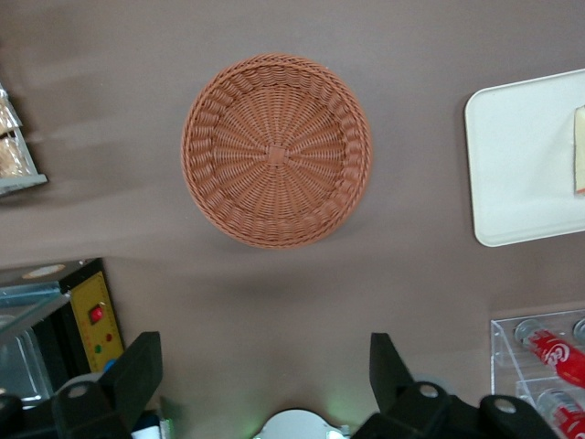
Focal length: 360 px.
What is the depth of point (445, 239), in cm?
62.3
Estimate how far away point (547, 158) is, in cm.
58.7
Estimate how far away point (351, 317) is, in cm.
65.8
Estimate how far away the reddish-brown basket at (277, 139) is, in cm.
53.9
